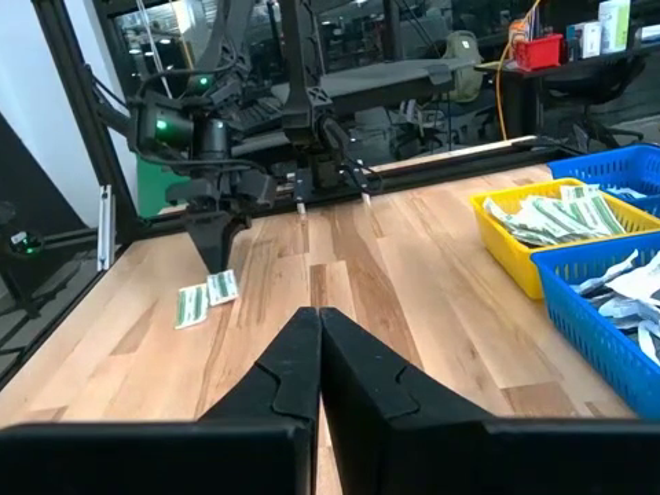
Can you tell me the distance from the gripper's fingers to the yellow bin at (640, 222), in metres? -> 0.394
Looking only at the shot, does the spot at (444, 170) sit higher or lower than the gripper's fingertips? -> higher
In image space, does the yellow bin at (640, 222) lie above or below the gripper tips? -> above
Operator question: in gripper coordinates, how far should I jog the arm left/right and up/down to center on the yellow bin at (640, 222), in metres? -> 0.291 to the right, 0.054 down
